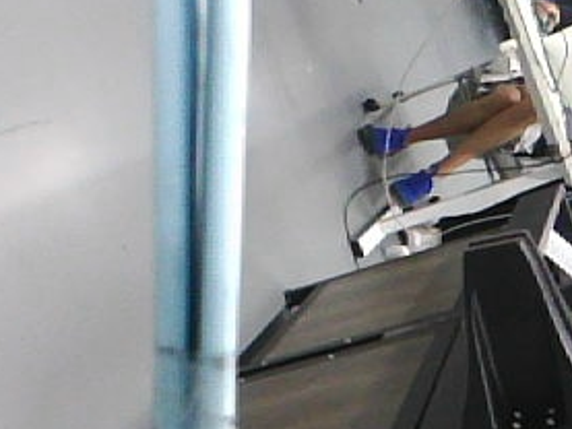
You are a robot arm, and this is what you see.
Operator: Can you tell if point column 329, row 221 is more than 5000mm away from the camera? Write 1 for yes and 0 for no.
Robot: 0
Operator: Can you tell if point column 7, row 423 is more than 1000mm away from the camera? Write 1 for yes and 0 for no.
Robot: 1
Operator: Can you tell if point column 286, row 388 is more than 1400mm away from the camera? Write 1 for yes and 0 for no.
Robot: 1
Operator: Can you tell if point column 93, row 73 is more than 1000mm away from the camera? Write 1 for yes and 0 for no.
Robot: 1
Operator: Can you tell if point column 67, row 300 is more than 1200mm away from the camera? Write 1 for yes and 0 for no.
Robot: 1
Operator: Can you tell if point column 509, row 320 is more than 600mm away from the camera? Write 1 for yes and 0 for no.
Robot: 0
